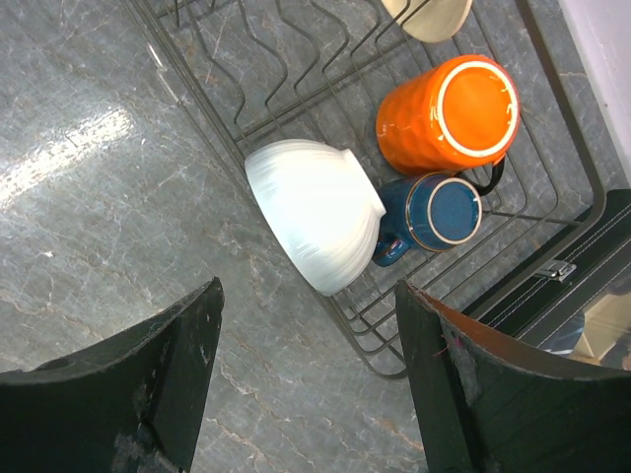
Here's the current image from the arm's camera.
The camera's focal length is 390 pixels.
(1) After spinning the image half a turn, is the orange cup at [450, 118] on the right-hand side?
Solution: no
(2) Would it be wrong to say the dark blue mug at [432, 209] is in the right half of the picture?
Solution: no
